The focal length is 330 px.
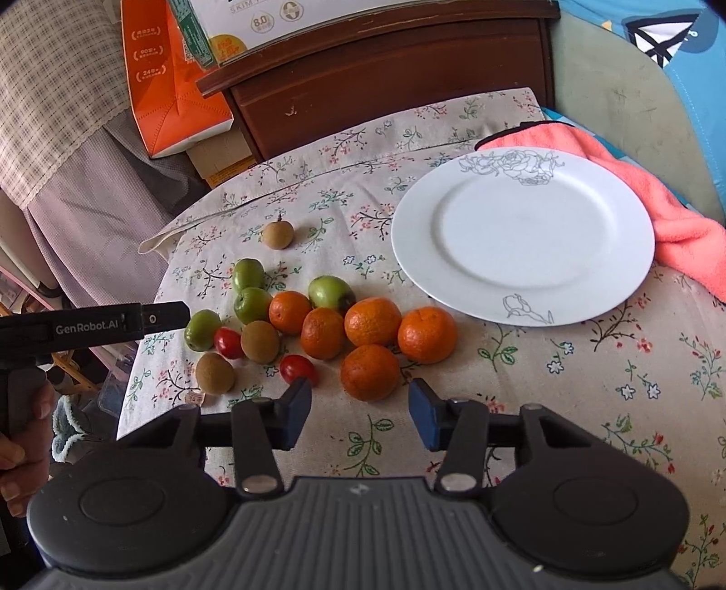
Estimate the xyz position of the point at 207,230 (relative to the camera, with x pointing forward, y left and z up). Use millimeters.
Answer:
(383, 187, 93)

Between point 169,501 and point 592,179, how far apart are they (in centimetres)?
32.0

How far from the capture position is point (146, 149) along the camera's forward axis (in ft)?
1.46

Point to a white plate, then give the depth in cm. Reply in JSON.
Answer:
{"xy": [521, 238], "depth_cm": 21.8}

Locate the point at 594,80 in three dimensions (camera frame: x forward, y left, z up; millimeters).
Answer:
(274, -299, 285)

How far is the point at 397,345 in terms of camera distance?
0.20 metres

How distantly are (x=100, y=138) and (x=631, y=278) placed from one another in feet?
2.24

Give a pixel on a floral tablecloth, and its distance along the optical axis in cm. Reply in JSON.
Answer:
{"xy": [566, 386], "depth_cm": 15.0}

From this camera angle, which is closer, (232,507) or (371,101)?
(232,507)

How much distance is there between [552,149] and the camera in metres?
0.26

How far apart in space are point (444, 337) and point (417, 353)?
0.056 ft

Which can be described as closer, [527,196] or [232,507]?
[232,507]

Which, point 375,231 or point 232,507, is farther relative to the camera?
point 375,231

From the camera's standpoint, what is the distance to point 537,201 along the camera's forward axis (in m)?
0.23

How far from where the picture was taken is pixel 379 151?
0.38 meters

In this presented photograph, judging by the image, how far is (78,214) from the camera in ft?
1.38

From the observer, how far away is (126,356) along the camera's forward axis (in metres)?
0.69

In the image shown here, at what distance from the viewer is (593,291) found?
16.4 centimetres

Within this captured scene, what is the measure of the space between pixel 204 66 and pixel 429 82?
32.0 centimetres

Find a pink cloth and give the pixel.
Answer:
[671,204]
